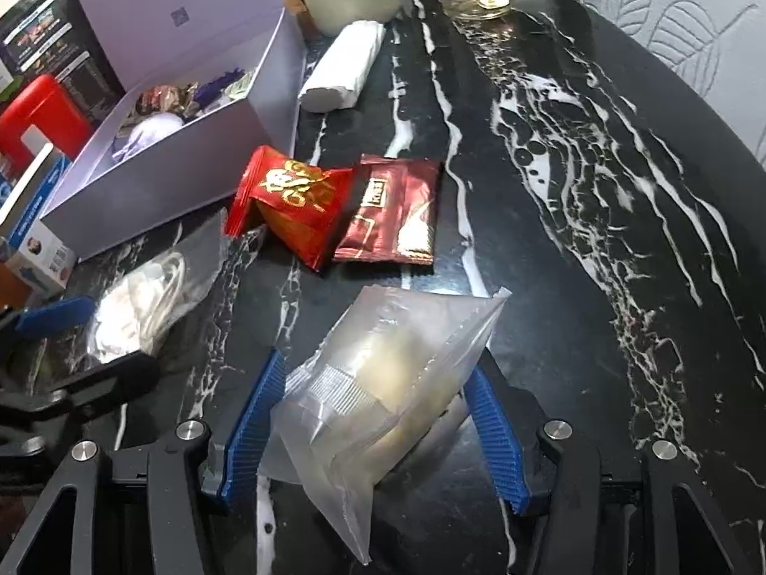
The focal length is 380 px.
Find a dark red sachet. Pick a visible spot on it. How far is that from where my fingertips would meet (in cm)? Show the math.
Where the fingertips would meet: pixel (377, 358), depth ≈ 12.9 cm
Dark red sachet: pixel (392, 212), depth ≈ 16.9 cm
Forward = object depth − fingertip depth = 16.9 − 12.9 = 4.0 cm
Right of the fingertips ≈ 0.7 cm
Down from the fingertips ≈ -5.4 cm
Distance = √(forward² + right² + down²) = √(4.0² + 0.7² + (-5.4)²) = 6.8 cm
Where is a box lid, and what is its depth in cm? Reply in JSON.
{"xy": [178, 15], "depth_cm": 31.3}
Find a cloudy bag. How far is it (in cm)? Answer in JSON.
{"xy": [383, 388], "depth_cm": 10.4}
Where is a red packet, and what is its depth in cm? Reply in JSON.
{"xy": [293, 201], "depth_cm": 16.8}
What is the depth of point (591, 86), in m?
0.20
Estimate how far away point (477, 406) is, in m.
0.10
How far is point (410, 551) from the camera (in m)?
0.09
